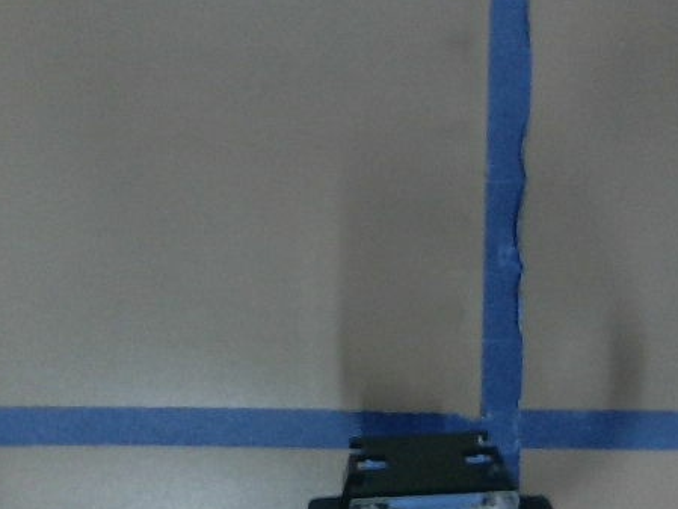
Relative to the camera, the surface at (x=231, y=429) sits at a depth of 7in.
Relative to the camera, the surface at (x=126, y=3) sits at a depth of 7in.
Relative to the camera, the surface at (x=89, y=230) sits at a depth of 7in.
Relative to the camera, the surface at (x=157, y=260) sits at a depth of 7in.
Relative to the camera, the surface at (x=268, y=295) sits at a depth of 7in.
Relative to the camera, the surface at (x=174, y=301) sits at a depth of 7in.
